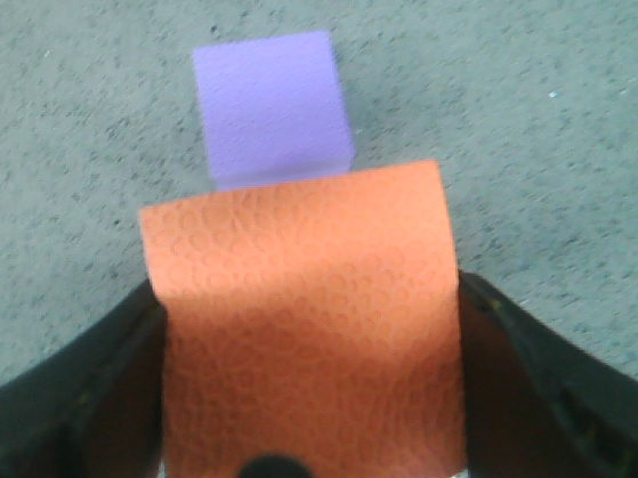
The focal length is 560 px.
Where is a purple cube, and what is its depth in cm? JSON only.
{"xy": [271, 98], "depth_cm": 23.4}
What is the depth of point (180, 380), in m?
0.099
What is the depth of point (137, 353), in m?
0.086
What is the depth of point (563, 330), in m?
0.270
